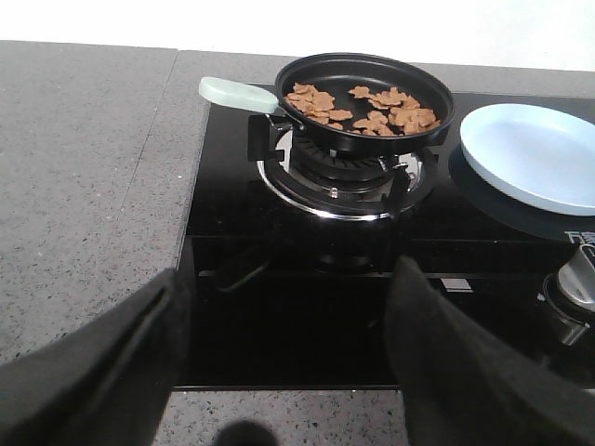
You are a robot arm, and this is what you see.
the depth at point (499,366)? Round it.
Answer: Depth: 8 centimeters.
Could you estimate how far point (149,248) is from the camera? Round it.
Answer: I'd estimate 38 centimeters.
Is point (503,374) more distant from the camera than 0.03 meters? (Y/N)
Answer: Y.
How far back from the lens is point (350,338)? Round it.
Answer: The depth is 32 centimeters.
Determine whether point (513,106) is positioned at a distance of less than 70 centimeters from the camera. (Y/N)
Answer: Y.
